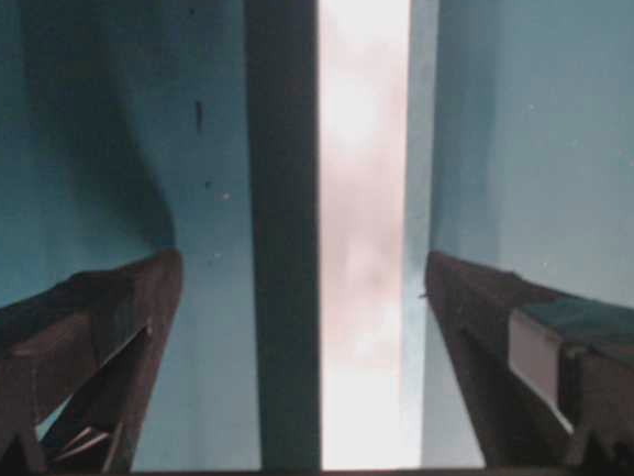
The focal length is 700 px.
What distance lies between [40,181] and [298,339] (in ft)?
0.24

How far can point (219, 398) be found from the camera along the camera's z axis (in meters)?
0.18

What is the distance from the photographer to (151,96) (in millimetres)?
163

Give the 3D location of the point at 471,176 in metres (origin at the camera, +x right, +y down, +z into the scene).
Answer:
(0.037, -0.015, 0.169)

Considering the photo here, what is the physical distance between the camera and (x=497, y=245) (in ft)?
0.57

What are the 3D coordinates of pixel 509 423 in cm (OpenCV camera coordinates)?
(3.5, 3.4, 12.9)

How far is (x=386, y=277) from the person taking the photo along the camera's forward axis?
0.549 feet

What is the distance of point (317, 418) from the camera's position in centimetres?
18.1

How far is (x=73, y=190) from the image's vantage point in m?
0.17

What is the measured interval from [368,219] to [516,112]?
1.71 inches

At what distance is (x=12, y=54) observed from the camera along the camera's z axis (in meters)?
0.16

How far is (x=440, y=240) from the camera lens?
0.17m

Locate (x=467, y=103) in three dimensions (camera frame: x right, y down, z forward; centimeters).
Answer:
(3.5, -3.2, 16.5)

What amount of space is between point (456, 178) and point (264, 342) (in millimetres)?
62

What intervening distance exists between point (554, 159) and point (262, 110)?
7.1cm

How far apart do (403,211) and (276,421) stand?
0.06 m

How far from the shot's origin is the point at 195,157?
0.17 m

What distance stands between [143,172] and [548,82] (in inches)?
3.87
